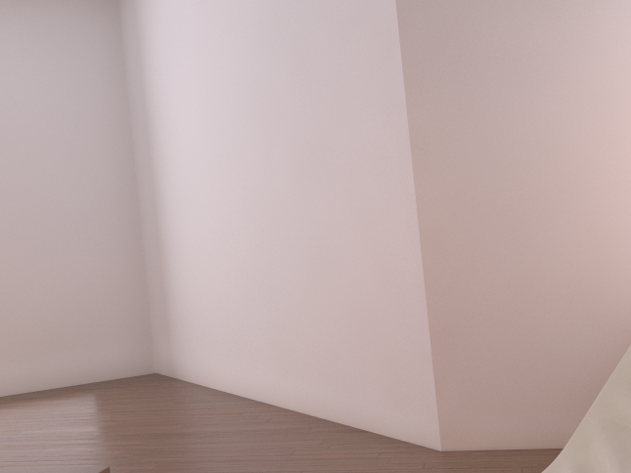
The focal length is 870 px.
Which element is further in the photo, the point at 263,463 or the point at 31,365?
the point at 31,365

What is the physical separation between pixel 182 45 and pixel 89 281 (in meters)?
2.17

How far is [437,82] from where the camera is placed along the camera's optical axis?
3789mm

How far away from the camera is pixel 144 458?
4.13 m

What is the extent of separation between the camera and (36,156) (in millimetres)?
6866

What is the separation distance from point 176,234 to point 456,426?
3.27m

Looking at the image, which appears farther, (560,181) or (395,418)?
(395,418)

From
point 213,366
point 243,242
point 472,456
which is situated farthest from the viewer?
point 213,366

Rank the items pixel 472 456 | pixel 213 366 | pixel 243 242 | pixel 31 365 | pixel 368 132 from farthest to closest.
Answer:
pixel 31 365 > pixel 213 366 > pixel 243 242 > pixel 368 132 > pixel 472 456

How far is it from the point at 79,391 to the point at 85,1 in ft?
10.5

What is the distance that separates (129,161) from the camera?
7197 mm

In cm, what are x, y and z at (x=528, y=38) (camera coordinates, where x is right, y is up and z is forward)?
(88, 82, 370)

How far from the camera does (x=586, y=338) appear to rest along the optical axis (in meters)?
3.67

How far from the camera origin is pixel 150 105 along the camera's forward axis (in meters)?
6.75

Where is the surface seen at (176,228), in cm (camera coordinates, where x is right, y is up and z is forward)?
(-105, 6, 647)

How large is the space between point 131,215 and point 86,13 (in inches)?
67.7

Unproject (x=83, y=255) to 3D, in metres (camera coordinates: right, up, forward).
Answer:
(-1.90, -0.16, 6.99)

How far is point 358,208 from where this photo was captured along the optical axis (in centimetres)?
423

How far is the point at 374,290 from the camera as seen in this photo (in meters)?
4.17

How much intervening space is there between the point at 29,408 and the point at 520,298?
3.77 m

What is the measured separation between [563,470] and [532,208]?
1918 millimetres

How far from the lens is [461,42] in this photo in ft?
12.3
